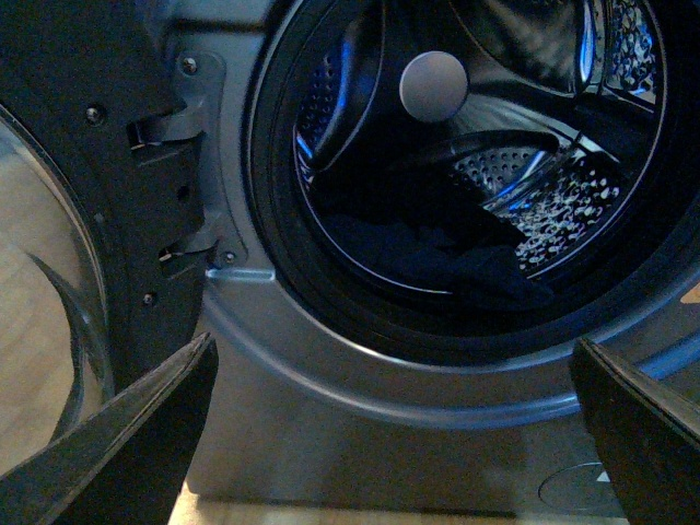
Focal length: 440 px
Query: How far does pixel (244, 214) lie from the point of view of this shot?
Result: 34.0 centimeters
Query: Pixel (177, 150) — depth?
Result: 27.4 centimeters
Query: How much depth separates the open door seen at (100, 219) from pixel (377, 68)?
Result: 42.8 centimeters
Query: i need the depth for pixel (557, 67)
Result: 67.2 centimeters
